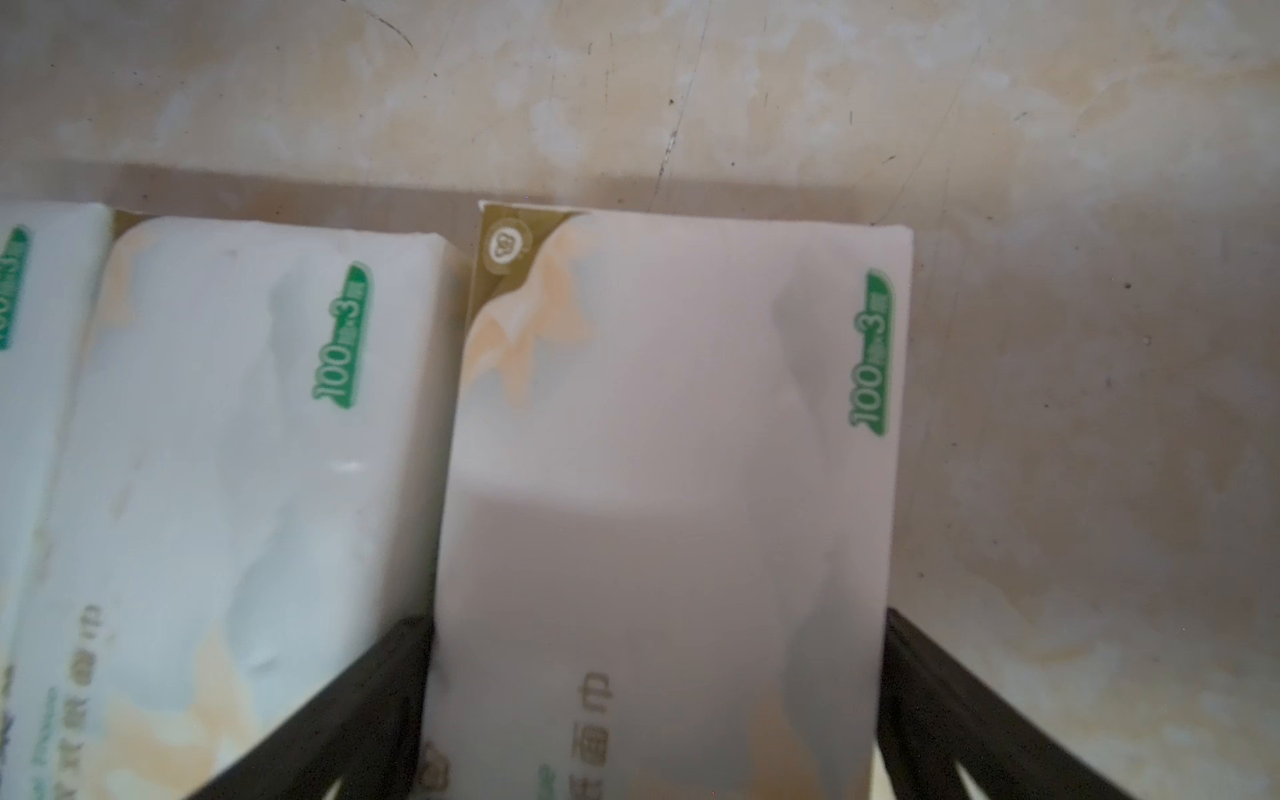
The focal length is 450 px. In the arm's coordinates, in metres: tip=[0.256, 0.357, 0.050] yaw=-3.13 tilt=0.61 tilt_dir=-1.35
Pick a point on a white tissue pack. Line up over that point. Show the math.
White tissue pack: at (562, 693)
Where the gripper would land: (645, 649)
Offset right in the image: about -0.013 m
Offset up in the image: about -0.002 m
Image right, in the arm's axes = (cos(yaw), sin(yaw)) = (cos(-3.13), sin(-3.13)) = (-1.000, -0.012)
Image up, in the arm's axes = (-sin(yaw), cos(yaw)) = (0.012, -1.000)
Move = offset right * image right + offset up * image up = -0.013 * (-1.000, -0.012) + (-0.002) * (0.012, -1.000) = (0.013, 0.002) m
New position = tip + move = (0.256, 0.357) + (0.013, 0.002) = (0.269, 0.359) m
Distance to move = sqrt(0.013^2 + 0.002^2) = 0.013 m
Lined up already (within 0.02 m)? 0.013 < 0.02, so yes
